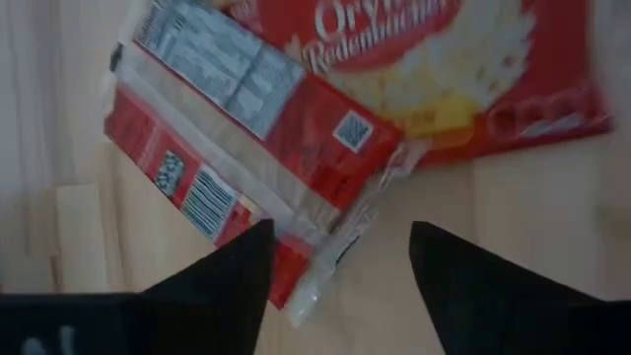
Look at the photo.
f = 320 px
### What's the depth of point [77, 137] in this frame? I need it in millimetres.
Around 215 millimetres.

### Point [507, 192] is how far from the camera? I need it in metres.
About 0.15 metres.

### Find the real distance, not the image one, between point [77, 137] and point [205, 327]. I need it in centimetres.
Just about 22 centimetres.

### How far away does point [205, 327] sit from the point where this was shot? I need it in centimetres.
Depth: 5 centimetres.

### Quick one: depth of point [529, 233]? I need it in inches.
Its depth is about 6 inches.

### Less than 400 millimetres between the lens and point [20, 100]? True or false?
true

